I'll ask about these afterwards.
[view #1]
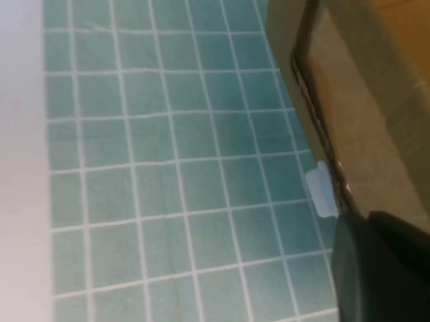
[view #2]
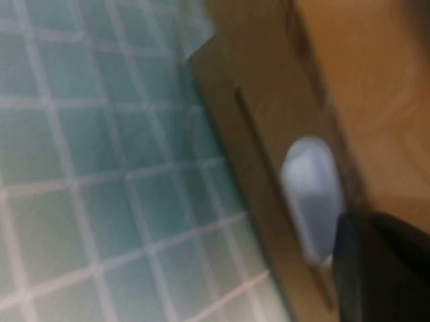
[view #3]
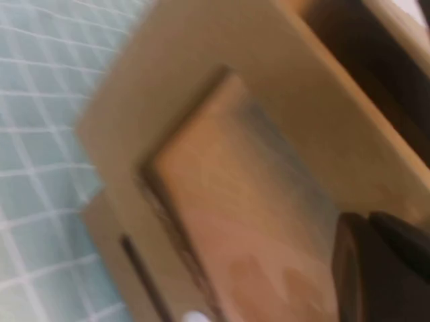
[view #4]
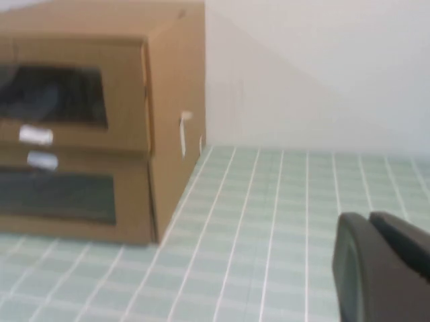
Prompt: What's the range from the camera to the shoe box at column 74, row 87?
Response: 448 millimetres

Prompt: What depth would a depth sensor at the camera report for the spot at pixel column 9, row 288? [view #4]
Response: 473 millimetres

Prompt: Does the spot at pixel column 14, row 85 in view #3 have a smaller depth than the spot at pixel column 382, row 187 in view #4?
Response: Yes

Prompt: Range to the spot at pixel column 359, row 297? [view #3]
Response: 70 millimetres

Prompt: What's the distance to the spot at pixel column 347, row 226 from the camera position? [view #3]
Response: 103 millimetres

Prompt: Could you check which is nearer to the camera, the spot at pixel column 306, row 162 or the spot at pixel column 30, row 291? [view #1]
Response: The spot at pixel column 30, row 291

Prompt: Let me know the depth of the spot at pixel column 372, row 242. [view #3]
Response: 94 millimetres

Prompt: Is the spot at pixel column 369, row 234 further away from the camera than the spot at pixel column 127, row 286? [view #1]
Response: No

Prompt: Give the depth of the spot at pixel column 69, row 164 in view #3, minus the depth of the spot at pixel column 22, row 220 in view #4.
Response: -146 millimetres

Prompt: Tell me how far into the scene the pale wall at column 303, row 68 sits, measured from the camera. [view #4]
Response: 730 millimetres

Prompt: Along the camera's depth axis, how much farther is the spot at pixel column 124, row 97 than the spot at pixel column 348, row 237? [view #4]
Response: 347 millimetres

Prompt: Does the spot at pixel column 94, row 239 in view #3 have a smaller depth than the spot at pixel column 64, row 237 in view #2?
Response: No

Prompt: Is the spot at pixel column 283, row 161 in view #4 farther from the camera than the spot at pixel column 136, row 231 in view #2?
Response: Yes

